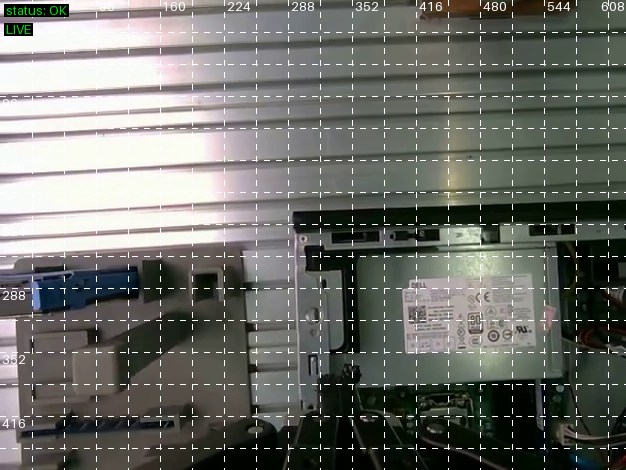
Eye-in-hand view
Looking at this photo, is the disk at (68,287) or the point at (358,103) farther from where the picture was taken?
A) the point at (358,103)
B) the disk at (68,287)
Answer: A)
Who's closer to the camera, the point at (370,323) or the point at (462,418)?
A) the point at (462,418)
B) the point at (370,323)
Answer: B)
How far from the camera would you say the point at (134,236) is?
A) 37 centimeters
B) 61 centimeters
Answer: A)
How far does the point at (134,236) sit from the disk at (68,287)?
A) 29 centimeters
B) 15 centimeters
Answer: B)
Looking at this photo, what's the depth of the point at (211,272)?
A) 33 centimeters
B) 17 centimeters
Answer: A)
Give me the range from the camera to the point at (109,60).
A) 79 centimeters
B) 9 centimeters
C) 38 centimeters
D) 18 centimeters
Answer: C)
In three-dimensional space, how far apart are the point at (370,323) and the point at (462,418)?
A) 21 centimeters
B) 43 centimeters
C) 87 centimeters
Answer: A)
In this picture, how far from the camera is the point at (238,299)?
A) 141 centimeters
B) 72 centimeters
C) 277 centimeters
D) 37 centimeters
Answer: D)
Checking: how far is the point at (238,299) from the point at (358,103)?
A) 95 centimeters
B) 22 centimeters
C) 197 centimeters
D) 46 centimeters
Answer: B)
